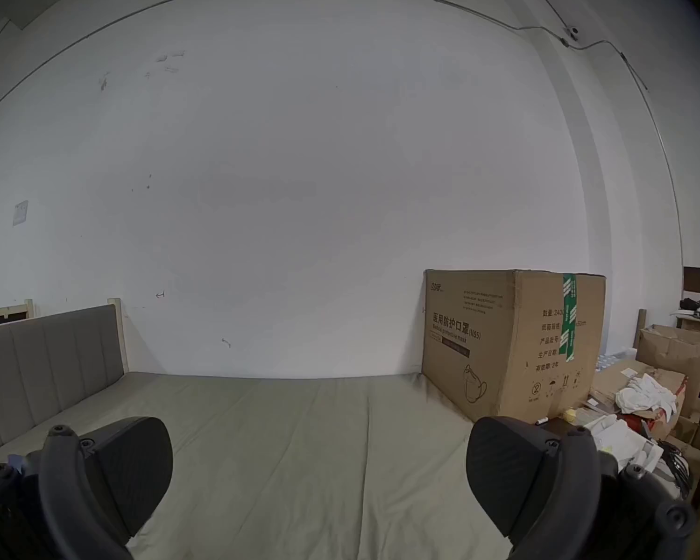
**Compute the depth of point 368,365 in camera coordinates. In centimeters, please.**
The camera is 119.1 cm from point 368,365.

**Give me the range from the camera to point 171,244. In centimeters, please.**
Its depth is about 103.3 cm.

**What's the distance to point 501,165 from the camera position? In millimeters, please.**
1276 mm.

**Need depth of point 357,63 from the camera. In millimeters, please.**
1143 mm from the camera.

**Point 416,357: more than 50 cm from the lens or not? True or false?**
True.

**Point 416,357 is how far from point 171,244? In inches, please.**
roughly 50.6 in

